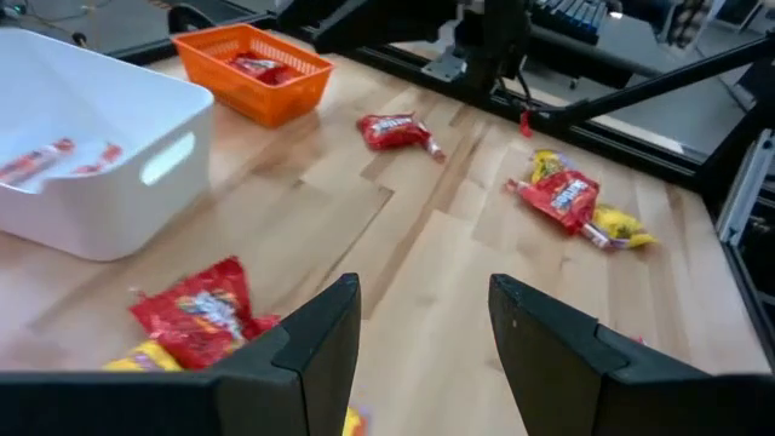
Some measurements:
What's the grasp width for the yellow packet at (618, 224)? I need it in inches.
2.4 inches
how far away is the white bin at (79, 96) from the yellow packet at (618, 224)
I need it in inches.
21.0 inches
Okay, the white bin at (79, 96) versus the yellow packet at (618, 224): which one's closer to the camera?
the white bin
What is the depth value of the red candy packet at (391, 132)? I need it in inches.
18.2 inches
